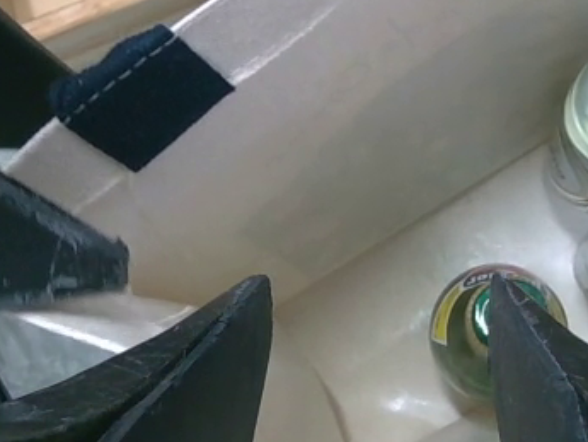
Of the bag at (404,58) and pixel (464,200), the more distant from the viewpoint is pixel (464,200).
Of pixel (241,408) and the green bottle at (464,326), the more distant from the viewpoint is the green bottle at (464,326).
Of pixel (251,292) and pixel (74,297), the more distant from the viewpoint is pixel (74,297).
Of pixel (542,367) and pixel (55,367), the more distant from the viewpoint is pixel (55,367).
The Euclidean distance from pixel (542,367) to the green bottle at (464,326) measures 0.18 metres.
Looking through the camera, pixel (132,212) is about 0.22 metres away.
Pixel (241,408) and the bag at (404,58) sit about 0.15 metres from each other.
